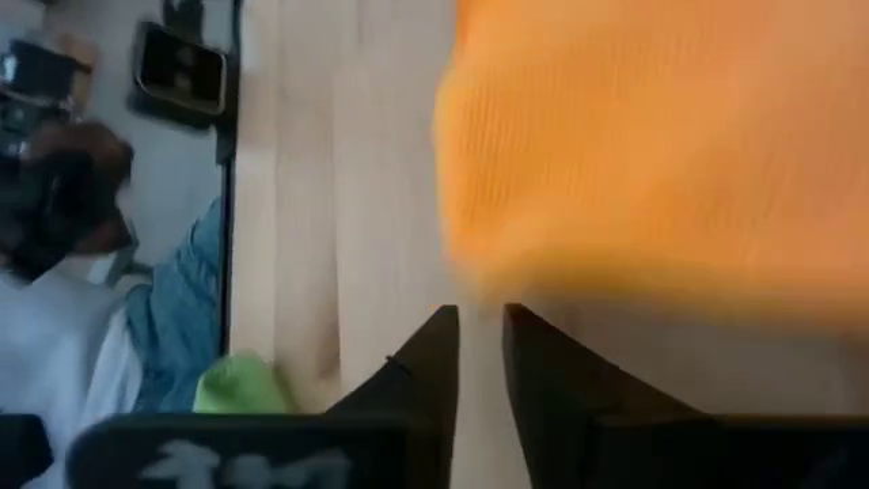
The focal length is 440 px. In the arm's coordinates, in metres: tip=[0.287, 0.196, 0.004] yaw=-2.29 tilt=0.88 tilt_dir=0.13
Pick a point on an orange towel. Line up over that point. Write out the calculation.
Orange towel: pixel (653, 122)
Where the gripper would land: (513, 320)
Offset right in the image ≈ 0.042 m
Offset up in the image ≈ 0.042 m
Image right, in the arm's axes = (cos(yaw), sin(yaw)) = (cos(-2.29), sin(-2.29)) = (-0.659, -0.752)
Image up, in the arm's axes = (-sin(yaw), cos(yaw)) = (0.752, -0.659)
Move = offset right × image right + offset up × image up = 0.042 × (-0.659, -0.752) + 0.042 × (0.752, -0.659) = (0.004, -0.059) m
New position = tip + move = (0.287, 0.196) + (0.004, -0.059) = (0.291, 0.137) m
Distance to move = √(0.004² + (-0.059)²) = 0.059 m
Lined up to begin with (within 0.02 m)? 0.059 ≥ 0.02, so no
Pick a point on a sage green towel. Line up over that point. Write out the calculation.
Sage green towel: pixel (239, 389)
Where the gripper would land: (513, 320)
Offset right in the image ≈ -0.111 m
Offset up in the image ≈ -0.027 m
Image right, in the arm's axes = (cos(yaw), sin(yaw)) = (cos(-2.29), sin(-2.29)) = (-0.659, -0.752)
Image up, in the arm's axes = (-sin(yaw), cos(yaw)) = (0.752, -0.659)
Move = offset right × image right + offset up × image up = -0.111 × (-0.659, -0.752) + (-0.027) × (0.752, -0.659) = (0.053, 0.101) m
New position = tip + move = (0.287, 0.196) + (0.053, 0.101) = (0.340, 0.297) m
Distance to move = √(0.053² + 0.101²) = 0.114 m
Lined up to begin with (within 0.02 m)? 0.114 ≥ 0.02, so no
